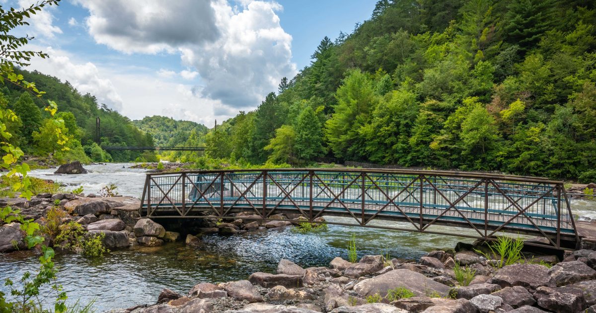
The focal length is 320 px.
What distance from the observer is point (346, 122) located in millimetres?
51062

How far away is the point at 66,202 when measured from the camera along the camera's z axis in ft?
59.7

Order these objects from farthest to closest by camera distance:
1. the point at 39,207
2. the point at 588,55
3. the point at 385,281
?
the point at 588,55 > the point at 39,207 > the point at 385,281

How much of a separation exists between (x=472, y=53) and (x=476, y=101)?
12460mm

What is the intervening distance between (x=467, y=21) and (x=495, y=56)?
2143 cm

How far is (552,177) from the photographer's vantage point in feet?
114

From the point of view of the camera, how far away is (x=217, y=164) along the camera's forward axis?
39.4 metres

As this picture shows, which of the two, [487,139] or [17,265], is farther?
[487,139]

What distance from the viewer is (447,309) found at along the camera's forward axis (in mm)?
6414

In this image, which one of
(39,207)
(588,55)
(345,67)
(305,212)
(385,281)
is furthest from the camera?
(345,67)

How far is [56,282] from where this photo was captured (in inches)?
402

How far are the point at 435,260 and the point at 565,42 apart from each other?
161ft

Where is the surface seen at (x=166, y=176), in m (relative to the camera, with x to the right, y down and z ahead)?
(-6.95, 1.06, 16.92)

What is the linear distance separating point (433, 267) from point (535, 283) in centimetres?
337

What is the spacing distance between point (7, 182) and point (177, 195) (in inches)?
571

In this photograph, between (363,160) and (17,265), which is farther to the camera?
(363,160)

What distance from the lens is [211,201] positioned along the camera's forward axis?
15.9 metres

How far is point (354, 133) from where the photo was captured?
49250mm

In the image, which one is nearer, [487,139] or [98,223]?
[98,223]

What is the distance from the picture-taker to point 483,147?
39406 mm

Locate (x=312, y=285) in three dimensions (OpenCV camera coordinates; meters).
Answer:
(0.43, 3.92, 9.77)

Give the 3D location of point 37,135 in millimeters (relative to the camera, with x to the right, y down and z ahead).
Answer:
(-42347, -3438, 52281)

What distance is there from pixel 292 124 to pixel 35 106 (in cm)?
4875
